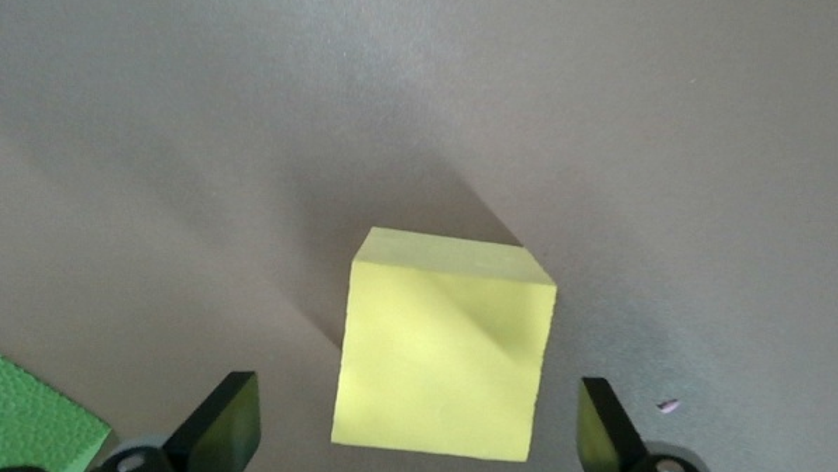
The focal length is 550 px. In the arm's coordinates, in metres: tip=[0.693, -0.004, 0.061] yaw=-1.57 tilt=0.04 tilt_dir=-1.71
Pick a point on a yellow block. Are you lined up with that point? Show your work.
Yellow block: pixel (447, 315)
Going straight down, the gripper lands at: (419, 395)
Offset right in the image ≈ 0.009 m
Offset up in the image ≈ 0.026 m
Image right, in the arm's axes = (cos(yaw), sin(yaw)) = (cos(-1.57), sin(-1.57)) = (0.001, -1.000)
Image up, in the arm's axes = (-sin(yaw), cos(yaw)) = (1.000, 0.001)
Move = offset right × image right + offset up × image up = 0.009 × (0.001, -1.000) + 0.026 × (1.000, 0.001) = (0.026, -0.009) m
New position = tip + move = (0.693, -0.004) + (0.026, -0.009) = (0.719, -0.013) m
Distance to move = √(0.026² + (-0.009)²) = 0.028 m
Lined up (within 0.02 m)? 0.028 ≥ 0.02, so no
